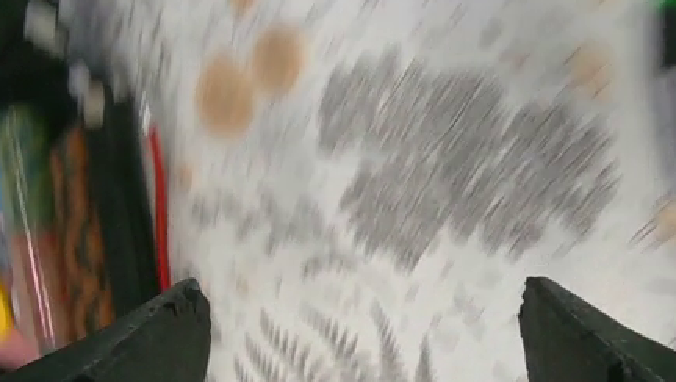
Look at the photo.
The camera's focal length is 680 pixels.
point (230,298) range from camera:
35.9 centimeters
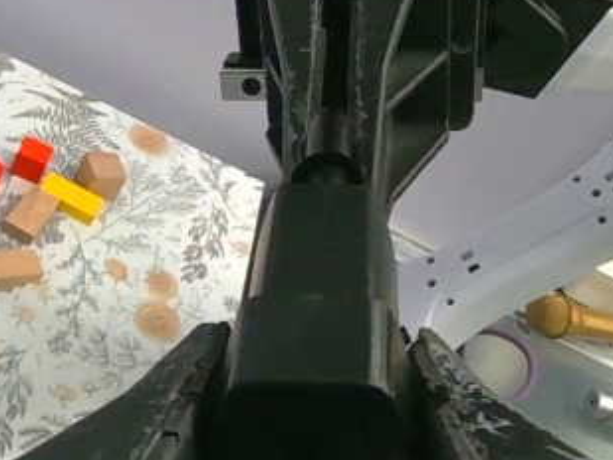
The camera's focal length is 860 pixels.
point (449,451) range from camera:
9.4 centimeters
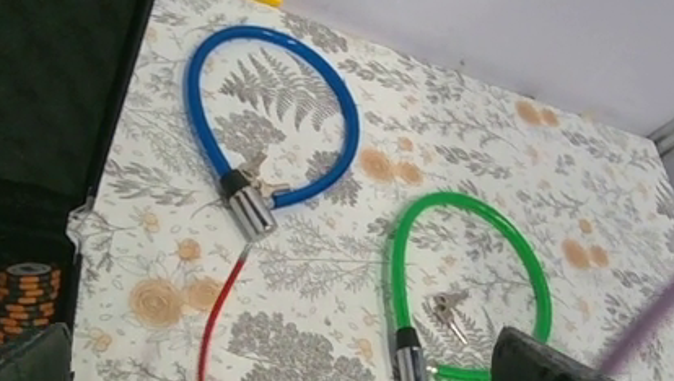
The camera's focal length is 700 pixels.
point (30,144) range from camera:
44.0 centimeters
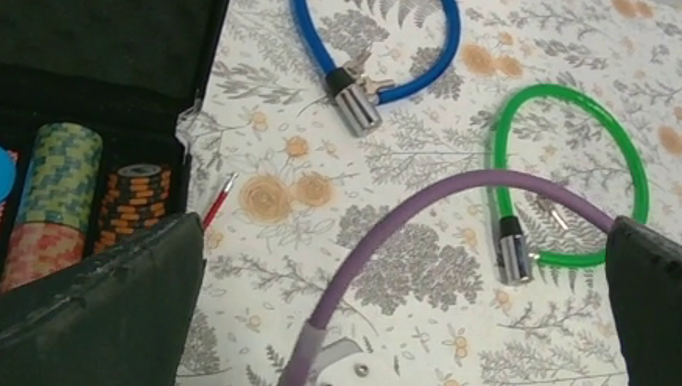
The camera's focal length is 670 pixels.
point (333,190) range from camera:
54.2 centimeters
